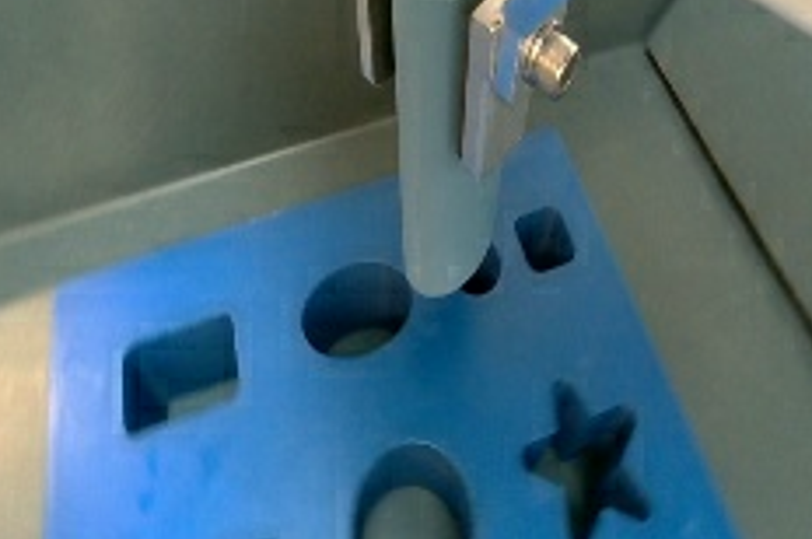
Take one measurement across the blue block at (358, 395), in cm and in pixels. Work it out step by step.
Actual span ~ 23.5 cm
Opposite edges: (54, 395), (670, 395)
Apparent span = 670 - 54 = 616 px
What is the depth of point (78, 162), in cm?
28.5
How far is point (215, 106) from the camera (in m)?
0.294
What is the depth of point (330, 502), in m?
0.192
